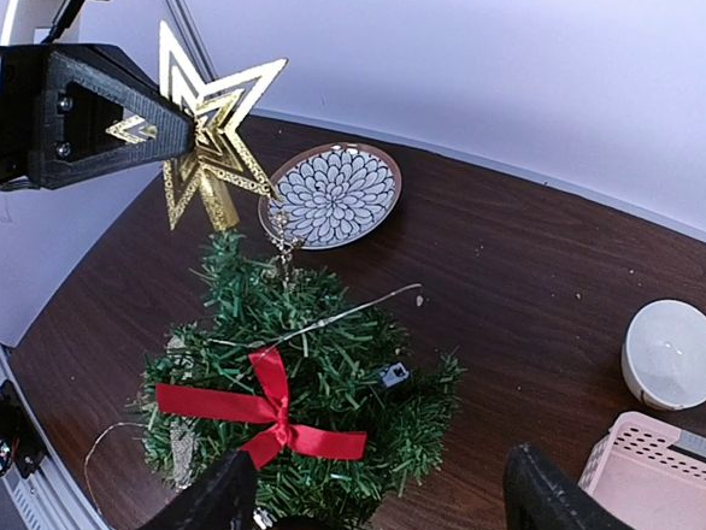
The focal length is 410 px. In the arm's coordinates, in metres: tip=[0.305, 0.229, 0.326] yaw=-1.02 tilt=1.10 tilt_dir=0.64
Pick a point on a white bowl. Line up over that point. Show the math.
White bowl: pixel (674, 348)
Going straight down, the gripper lands at: (435, 514)
Gap right in the picture ~ 0.274 m
Gap up in the picture ~ 0.123 m
Picture right, in the arm's axes = (cos(yaw), sin(yaw)) = (cos(-1.02), sin(-1.02)) = (0.523, -0.852)
Picture up, in the arm's axes = (-sin(yaw), cos(yaw)) = (0.852, 0.523)
Move = gap right * picture right + gap up * picture up = 0.274 * (0.523, -0.852) + 0.123 * (0.852, 0.523) = (0.248, -0.169) m
Target = tip + move = (0.305, 0.229) + (0.248, -0.169) = (0.553, 0.060) m
Distance to move = sqrt(0.248**2 + (-0.169)**2) = 0.300 m
Lined up before the move (within 0.02 m)? 0.300 >= 0.02, so no
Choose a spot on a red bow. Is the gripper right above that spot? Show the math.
Red bow: pixel (200, 402)
Going straight down, the gripper lands at: (435, 514)
Gap right in the picture ~ -0.081 m
Gap up in the picture ~ 0.032 m
Picture right, in the arm's axes = (cos(yaw), sin(yaw)) = (cos(-1.02), sin(-1.02)) = (0.523, -0.852)
Picture up, in the arm's axes = (-sin(yaw), cos(yaw)) = (0.852, 0.523)
Move = gap right * picture right + gap up * picture up = -0.081 * (0.523, -0.852) + 0.032 * (0.852, 0.523) = (-0.015, 0.086) m
Target = tip + move = (0.305, 0.229) + (-0.015, 0.086) = (0.290, 0.315) m
Distance to move = sqrt((-0.015)**2 + 0.086**2) = 0.087 m
Lined up (within 0.02 m)? 0.087 >= 0.02, so no
